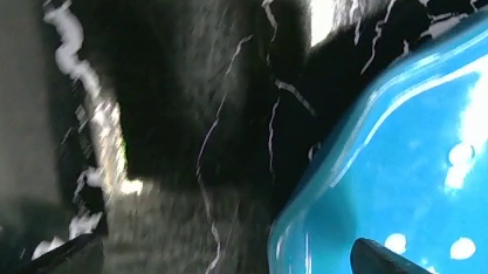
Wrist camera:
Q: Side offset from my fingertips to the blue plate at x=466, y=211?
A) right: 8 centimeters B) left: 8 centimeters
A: A
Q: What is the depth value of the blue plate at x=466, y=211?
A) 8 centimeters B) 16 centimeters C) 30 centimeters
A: B
